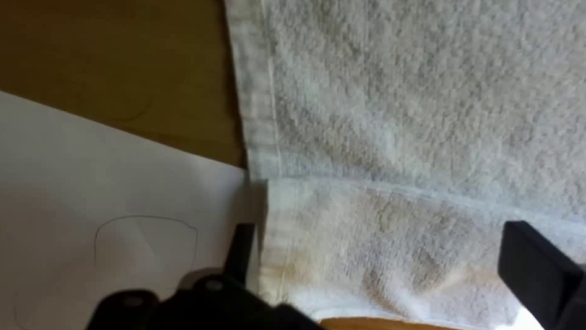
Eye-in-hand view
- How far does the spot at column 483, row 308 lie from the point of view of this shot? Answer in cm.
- It's roughly 25.8 cm from the lens.
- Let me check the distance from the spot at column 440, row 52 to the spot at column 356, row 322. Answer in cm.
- The distance is about 16.6 cm.
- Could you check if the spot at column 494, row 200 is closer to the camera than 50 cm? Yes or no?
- Yes.
